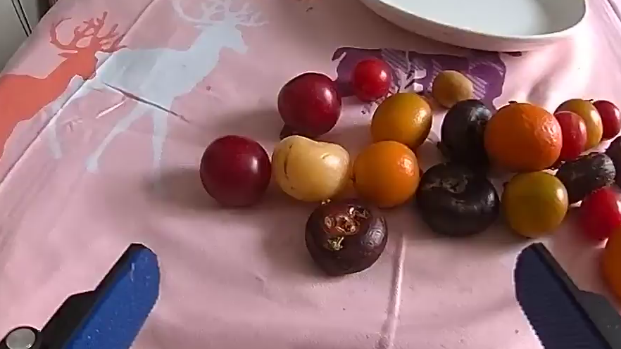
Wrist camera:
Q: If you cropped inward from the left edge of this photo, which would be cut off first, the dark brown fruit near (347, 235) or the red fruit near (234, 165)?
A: The red fruit.
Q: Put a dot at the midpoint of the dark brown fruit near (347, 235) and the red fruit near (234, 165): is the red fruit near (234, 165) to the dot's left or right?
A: Left.
